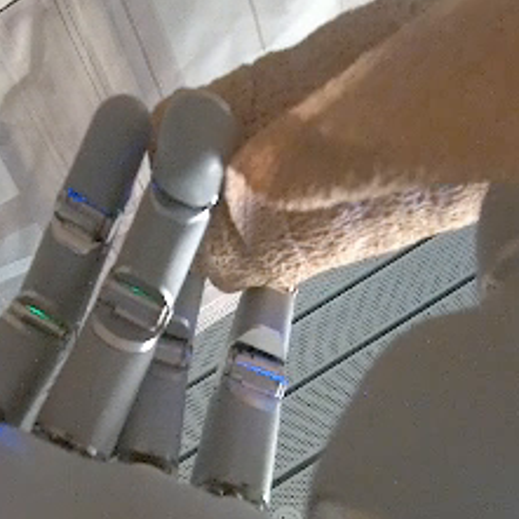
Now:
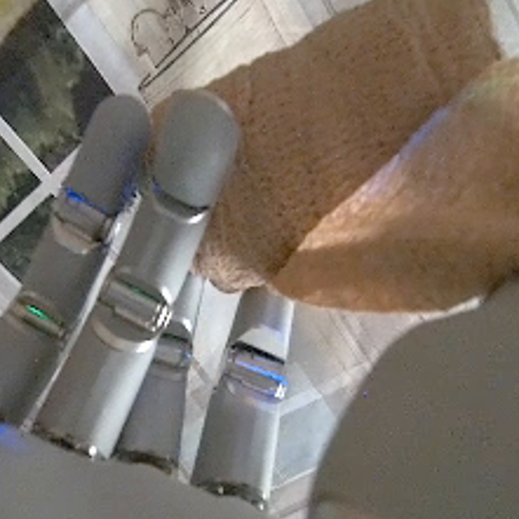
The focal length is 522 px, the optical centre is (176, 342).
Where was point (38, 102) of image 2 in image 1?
out of view
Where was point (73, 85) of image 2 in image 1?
out of view
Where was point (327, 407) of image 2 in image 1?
hidden
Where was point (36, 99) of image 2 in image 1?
out of view
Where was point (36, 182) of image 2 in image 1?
out of view
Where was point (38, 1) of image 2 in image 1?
out of view
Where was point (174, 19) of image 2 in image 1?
out of view
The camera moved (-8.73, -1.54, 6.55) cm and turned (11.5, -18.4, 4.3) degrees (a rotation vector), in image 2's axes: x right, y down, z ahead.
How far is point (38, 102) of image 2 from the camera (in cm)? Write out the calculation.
Same point in image 1: out of view, so can't triangulate
Estimated depth ~ 42.1 cm
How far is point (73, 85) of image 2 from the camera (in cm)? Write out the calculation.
Same point in image 1: out of view, so can't triangulate
Estimated depth ~ 42.0 cm
